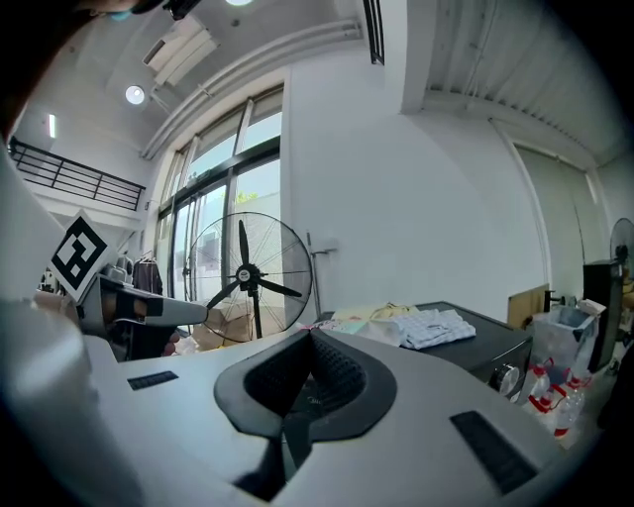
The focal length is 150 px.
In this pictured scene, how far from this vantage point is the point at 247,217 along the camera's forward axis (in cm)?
87.0

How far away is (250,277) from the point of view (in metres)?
0.775

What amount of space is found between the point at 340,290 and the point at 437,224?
776mm

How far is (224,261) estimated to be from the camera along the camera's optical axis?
5.248ft

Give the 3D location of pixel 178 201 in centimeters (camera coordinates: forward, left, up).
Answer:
(211.9, 248.7, 98.3)

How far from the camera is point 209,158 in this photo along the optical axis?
2.054 meters

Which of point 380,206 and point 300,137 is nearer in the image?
point 380,206

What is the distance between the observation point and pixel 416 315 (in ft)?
1.328

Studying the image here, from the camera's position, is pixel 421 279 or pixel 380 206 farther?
pixel 380 206

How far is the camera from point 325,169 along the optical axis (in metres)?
1.061

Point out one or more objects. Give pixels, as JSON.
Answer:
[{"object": "washing machine", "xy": [485, 342]}]

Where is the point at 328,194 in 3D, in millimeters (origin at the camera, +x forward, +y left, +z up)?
(1035, -105, 435)

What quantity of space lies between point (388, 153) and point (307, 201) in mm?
721

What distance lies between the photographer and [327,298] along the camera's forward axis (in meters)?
0.968

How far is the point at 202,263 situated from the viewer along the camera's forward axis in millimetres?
1772

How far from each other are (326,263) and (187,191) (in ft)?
8.834

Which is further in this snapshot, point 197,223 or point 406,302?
point 197,223

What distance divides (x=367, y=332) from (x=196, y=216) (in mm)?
2612
